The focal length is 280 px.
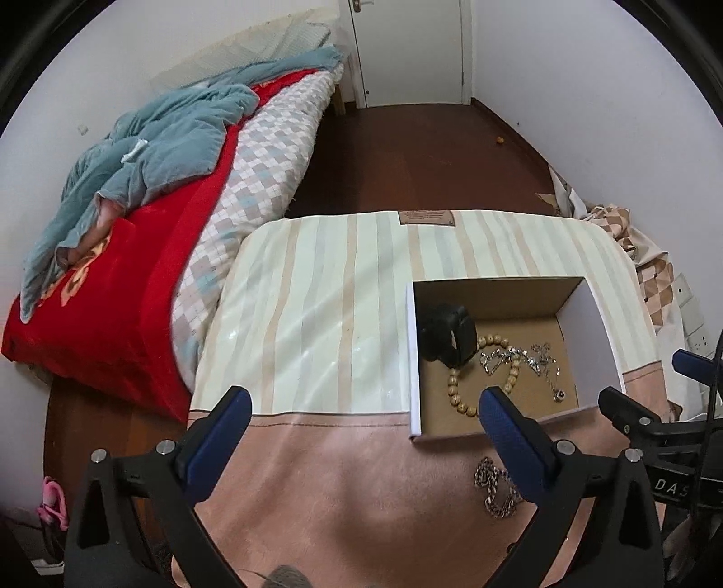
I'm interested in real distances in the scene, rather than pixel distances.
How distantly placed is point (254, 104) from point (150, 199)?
1.501ft

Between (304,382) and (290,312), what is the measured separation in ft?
0.276

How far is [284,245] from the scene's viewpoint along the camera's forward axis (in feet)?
1.174

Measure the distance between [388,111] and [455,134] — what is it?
25.37 inches

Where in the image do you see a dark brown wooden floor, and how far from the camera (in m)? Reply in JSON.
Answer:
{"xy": [420, 154], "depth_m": 1.286}

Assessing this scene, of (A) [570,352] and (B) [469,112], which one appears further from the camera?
(B) [469,112]

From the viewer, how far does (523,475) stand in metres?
0.064

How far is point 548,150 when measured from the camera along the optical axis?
39.80 inches

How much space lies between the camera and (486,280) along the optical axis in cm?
21.3

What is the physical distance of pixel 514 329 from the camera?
25.7 centimetres

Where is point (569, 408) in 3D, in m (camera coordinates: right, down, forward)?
(0.202, 0.100, 0.204)

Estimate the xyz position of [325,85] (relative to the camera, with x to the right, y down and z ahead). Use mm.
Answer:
(-173, -987, 939)

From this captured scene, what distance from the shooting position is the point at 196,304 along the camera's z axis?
303mm

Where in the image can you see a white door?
[407, 50]

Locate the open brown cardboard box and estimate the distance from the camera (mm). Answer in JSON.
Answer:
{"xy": [497, 294], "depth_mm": 228}

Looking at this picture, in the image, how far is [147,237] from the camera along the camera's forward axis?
348 millimetres

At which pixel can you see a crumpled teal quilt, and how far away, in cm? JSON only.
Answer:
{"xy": [158, 140], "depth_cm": 44.5}

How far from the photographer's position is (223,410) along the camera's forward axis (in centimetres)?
8.5

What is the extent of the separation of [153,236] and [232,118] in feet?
1.402

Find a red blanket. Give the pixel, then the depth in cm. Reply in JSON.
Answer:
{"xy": [136, 281], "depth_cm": 29.2}

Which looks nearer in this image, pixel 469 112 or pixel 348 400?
pixel 348 400

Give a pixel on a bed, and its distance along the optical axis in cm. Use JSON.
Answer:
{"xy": [253, 181], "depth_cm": 45.3}

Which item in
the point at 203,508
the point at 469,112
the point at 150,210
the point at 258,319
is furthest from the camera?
the point at 469,112
